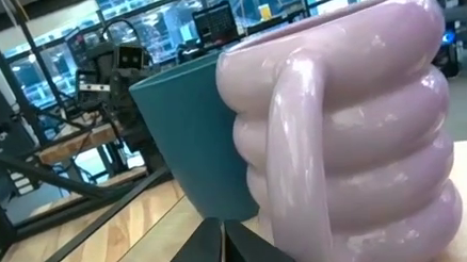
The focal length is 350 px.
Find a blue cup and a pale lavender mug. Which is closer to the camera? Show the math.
Blue cup: at (187, 114), depth ≈ 18.6 cm
Pale lavender mug: at (333, 88), depth ≈ 10.6 cm
Compare the depths: 10.6 < 18.6
Closer to the camera: pale lavender mug
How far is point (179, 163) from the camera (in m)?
0.21
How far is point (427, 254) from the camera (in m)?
0.13
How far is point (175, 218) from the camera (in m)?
0.26
